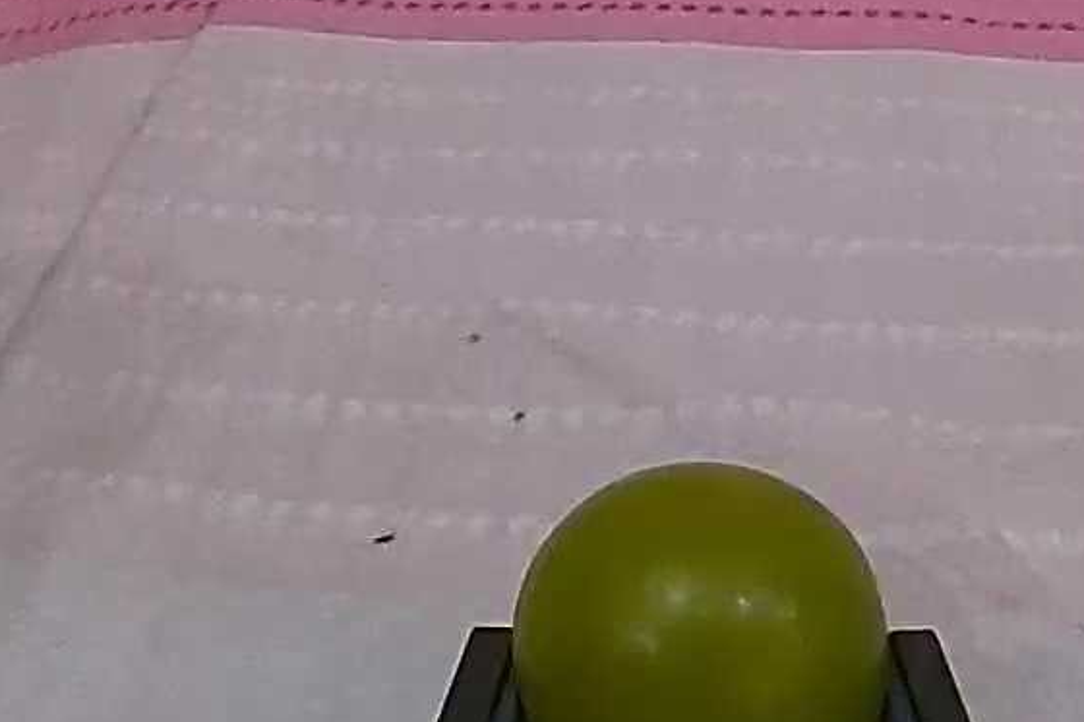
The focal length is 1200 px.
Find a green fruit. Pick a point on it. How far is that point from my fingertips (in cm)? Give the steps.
Where the fingertips would meet: at (711, 685), depth ≈ 12.9 cm
Green fruit: at (701, 645), depth ≈ 10.0 cm
Ahead = object depth - fingertip depth = 10.0 - 12.9 = -2.9 cm
Right of the fingertips ≈ -0.1 cm
Down from the fingertips ≈ -1.2 cm
Distance = sqrt(ahead^2 + right^2 + down^2) = sqrt((-2.9)^2 + (-0.1)^2 + (-1.2)^2) = 3.1 cm
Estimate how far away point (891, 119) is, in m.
0.21
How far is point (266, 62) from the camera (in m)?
0.23
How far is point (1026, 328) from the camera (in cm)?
18.0
